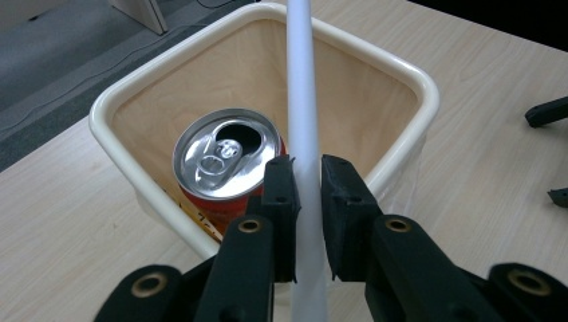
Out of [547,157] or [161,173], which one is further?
[547,157]

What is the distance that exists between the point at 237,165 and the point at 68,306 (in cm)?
23.6

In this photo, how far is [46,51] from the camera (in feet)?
5.01

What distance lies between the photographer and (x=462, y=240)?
25.9cm

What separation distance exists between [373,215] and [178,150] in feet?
0.34

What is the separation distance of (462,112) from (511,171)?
84 millimetres

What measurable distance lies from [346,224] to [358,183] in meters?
0.01

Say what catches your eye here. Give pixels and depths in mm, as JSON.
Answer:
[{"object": "white stick", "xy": [302, 114], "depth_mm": 114}, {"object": "red soda can", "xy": [224, 157], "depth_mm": 141}, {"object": "cream square bin", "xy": [402, 74], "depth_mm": 174}]

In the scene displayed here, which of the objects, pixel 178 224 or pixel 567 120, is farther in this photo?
pixel 567 120

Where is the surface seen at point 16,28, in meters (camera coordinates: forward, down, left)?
(1.658, -0.758, 1.531)

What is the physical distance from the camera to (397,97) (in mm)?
189

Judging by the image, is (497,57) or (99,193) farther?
(497,57)

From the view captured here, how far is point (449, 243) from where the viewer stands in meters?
0.26

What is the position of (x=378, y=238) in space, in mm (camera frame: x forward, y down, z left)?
(68, 18, -22)

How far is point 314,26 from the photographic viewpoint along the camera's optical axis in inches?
7.84

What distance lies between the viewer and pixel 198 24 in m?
1.57

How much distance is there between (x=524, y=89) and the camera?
351 millimetres

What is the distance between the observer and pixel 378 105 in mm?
207
